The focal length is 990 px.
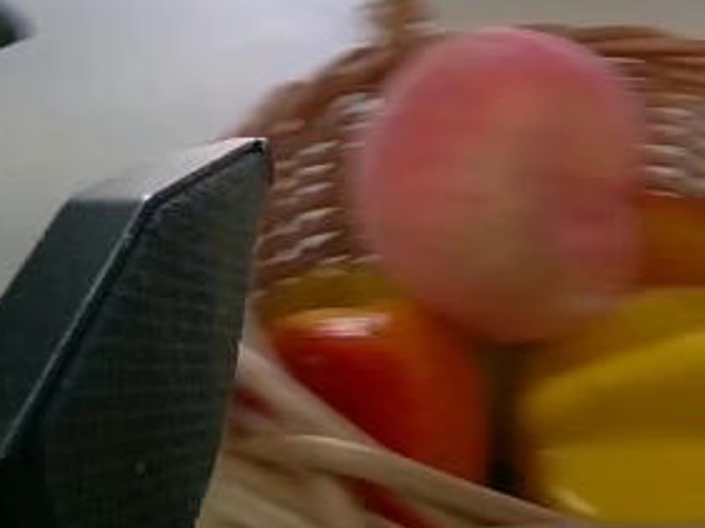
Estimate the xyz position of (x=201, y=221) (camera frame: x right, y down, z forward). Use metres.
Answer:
(-0.012, -0.004, 0.085)

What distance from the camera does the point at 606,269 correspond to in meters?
0.213

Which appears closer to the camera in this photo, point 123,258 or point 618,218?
point 123,258

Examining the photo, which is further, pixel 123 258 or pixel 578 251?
pixel 578 251

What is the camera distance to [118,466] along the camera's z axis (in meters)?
0.071

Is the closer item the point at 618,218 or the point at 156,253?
the point at 156,253

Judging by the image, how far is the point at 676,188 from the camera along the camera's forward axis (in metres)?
0.289

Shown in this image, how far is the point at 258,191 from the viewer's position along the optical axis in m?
0.100

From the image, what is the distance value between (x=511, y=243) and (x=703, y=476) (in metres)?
0.062

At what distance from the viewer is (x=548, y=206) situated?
0.202 m

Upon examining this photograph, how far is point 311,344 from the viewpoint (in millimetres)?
192

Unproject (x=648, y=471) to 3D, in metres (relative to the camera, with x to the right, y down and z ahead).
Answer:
(0.060, 0.042, 0.201)

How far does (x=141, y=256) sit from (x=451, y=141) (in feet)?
0.440

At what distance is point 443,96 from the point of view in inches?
8.00

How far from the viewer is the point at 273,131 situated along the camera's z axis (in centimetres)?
24.8

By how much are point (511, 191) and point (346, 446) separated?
0.076 metres

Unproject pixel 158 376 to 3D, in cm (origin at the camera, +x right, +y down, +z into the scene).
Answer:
(-1.4, 0.8, 7.6)

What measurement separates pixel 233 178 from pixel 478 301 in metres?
0.121

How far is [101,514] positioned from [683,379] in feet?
0.538

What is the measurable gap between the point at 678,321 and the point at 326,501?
10.5 centimetres

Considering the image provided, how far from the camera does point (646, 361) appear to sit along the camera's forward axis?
0.212 metres
